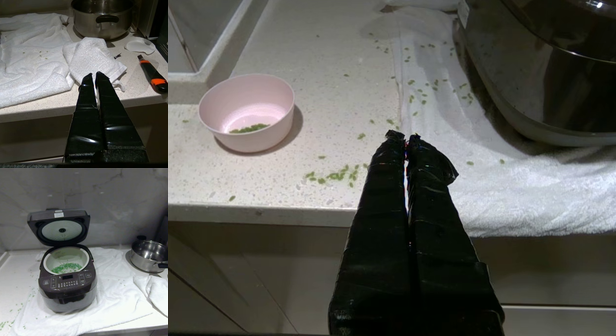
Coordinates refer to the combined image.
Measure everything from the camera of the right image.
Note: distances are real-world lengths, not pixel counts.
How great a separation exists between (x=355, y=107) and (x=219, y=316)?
1.481ft

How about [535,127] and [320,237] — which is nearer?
[535,127]

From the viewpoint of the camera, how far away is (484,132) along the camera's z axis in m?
0.443

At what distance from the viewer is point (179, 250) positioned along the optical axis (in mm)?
425

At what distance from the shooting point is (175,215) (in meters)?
0.362

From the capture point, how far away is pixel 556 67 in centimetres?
32.1

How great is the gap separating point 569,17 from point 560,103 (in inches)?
3.32

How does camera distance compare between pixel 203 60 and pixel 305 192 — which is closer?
pixel 305 192

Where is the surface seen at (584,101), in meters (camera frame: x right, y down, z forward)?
(0.194, -0.067, 0.335)

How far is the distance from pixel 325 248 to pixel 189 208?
18.5 cm

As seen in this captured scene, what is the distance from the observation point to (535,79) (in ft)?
1.127

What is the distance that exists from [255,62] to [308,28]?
0.139 meters

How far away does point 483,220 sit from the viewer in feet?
1.168

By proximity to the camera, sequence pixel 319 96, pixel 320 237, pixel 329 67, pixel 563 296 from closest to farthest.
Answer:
pixel 320 237
pixel 319 96
pixel 329 67
pixel 563 296

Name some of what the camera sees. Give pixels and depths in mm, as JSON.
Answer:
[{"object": "bowl", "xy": [247, 112], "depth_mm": 443}]

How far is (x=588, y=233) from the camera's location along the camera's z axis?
1.227 ft

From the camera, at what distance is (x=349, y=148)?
16.26 inches

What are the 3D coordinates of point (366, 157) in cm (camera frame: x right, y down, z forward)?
(-3.2, -1.3, 40.6)
